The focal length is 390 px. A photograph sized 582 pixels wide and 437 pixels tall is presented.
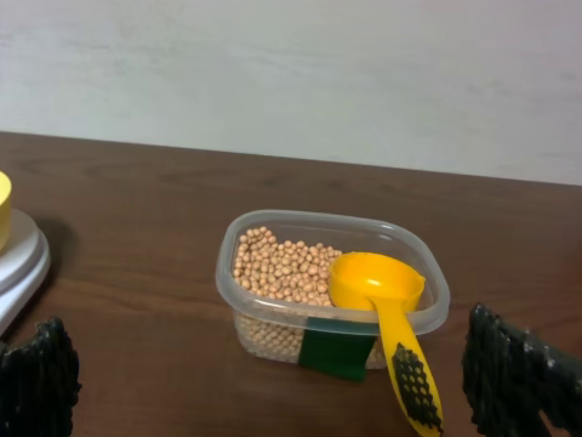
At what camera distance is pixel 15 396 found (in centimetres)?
6.9

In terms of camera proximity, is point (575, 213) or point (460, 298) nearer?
point (460, 298)

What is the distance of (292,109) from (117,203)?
0.291 m

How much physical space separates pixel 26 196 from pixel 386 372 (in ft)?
1.429

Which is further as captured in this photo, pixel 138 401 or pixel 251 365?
pixel 251 365

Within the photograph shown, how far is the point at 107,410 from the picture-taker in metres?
0.245

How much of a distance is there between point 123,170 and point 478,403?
1.710ft

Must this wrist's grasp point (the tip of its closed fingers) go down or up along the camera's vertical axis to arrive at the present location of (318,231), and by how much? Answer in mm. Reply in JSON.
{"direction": "up", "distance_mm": 24}

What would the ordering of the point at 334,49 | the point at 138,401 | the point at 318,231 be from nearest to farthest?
the point at 138,401 < the point at 318,231 < the point at 334,49

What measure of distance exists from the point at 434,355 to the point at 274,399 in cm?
14.0

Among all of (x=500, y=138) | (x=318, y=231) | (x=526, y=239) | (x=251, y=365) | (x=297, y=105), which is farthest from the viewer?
(x=500, y=138)

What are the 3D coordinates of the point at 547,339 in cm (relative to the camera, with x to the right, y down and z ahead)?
(22.5, 10.6, 36.3)

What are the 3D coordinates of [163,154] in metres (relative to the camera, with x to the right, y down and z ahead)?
(-0.193, -0.096, 0.580)

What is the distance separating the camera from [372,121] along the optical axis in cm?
61.2

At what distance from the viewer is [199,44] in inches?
21.05

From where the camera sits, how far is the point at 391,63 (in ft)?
1.867

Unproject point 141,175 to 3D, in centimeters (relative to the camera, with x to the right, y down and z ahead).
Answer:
(-20.4, -5.9, 52.0)

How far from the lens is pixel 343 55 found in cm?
55.9

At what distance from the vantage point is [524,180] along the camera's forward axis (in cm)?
68.3

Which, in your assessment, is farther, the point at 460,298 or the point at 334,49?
the point at 334,49

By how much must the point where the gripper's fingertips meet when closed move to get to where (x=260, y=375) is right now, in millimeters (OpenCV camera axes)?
(-15, 79, 188)

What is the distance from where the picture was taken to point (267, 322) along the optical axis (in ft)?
0.814

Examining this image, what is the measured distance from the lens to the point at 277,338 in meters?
0.272

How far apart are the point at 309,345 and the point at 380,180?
1.256ft

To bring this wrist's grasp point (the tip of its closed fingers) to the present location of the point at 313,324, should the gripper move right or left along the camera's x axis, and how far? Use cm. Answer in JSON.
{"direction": "right", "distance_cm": 2.1}

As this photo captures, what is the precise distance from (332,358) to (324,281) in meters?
0.057

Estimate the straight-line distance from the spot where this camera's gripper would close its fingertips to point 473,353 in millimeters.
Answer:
51
